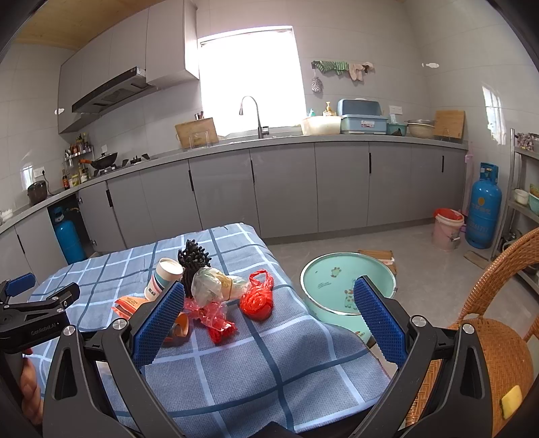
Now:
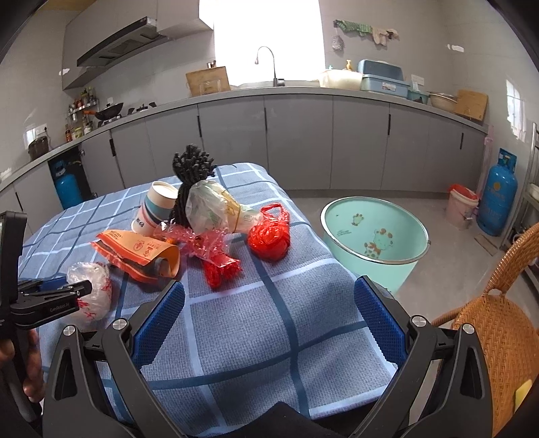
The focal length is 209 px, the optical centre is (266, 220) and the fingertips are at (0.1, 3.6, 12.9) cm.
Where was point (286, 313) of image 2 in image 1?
[271, 360]
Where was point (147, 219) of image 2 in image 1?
[158, 289]
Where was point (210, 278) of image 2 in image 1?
[212, 336]
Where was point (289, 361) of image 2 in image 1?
[277, 393]
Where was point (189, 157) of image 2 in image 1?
[189, 252]
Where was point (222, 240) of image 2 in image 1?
[220, 312]
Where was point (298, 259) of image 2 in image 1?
[280, 318]
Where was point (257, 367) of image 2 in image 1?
[253, 398]
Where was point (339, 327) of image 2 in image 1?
[314, 367]
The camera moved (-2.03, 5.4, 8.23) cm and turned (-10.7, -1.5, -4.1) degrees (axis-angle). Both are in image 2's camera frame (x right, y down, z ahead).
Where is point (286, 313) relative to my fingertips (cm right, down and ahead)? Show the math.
In image 1: (271, 360)
Lens distortion: too large to triangulate
Depth by eye: about 20.7 cm
Right of the camera: about 2.1 cm
Down from the camera: about 10.0 cm
From the fingertips = (right, down, depth) - fingertips = (2.1, 10.0, 20.7) - (0.1, 3.6, 12.9) = (2.0, 6.4, 7.8) cm
Between the fingers? no
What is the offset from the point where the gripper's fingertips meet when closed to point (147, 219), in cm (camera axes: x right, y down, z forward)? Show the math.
In image 1: (158, 289)
Lens distortion: too large to triangulate
Depth by eye: about 28.7 cm
Right of the camera: about -18.6 cm
Down from the camera: about -0.2 cm
From the fingertips = (right, down, depth) - fingertips = (-18.6, -0.2, 28.7) - (0.1, 3.6, 12.9) = (-18.7, -3.8, 15.8) cm
Between the fingers? no
